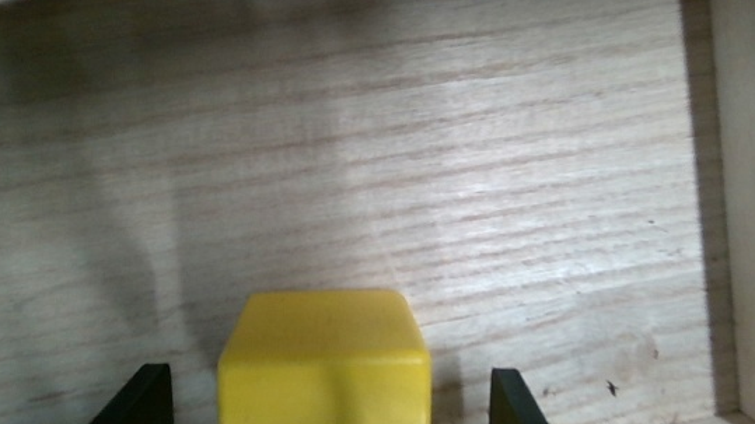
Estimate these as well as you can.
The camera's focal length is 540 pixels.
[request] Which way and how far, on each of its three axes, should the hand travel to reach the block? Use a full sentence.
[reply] The move that takes the tool tip to the block, in its own frame, is 1 mm left, 22 mm up and 38 mm back.
